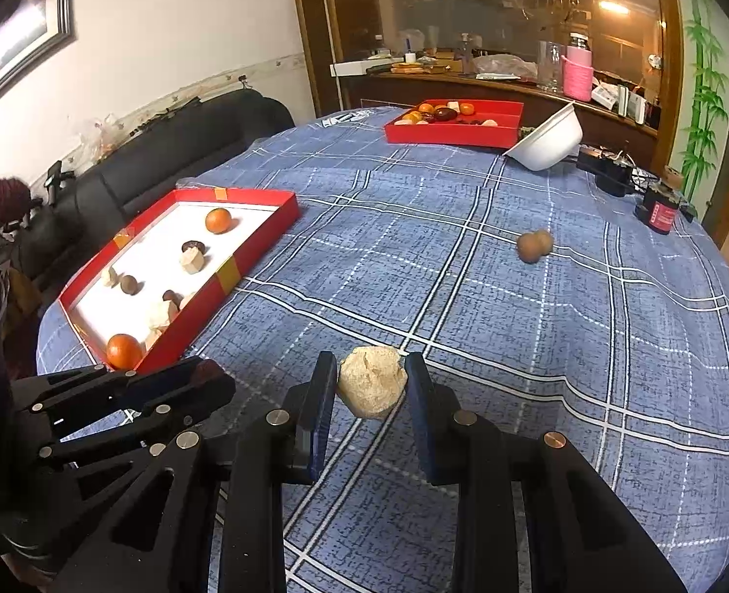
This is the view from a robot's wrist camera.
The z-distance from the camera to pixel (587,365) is 16 cm.
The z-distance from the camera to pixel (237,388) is 19 cm.
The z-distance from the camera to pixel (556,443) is 6 cm.
